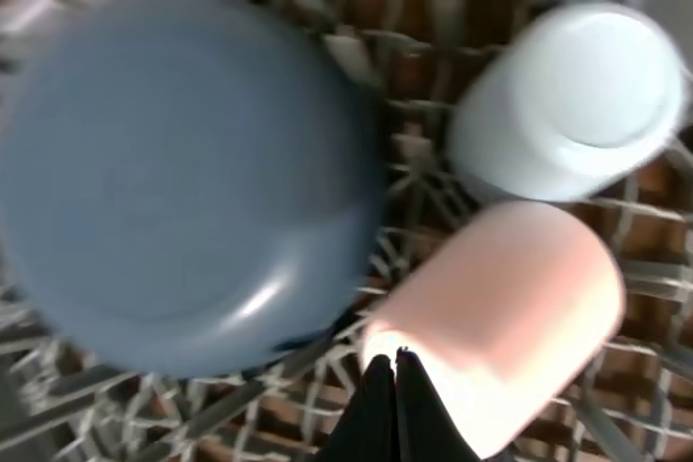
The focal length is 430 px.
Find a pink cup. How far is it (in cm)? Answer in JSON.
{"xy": [507, 310], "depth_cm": 14.5}
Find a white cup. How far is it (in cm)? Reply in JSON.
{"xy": [570, 110], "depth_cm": 14.1}
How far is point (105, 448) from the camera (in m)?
0.280
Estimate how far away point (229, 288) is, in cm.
18.3
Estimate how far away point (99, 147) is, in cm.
18.3
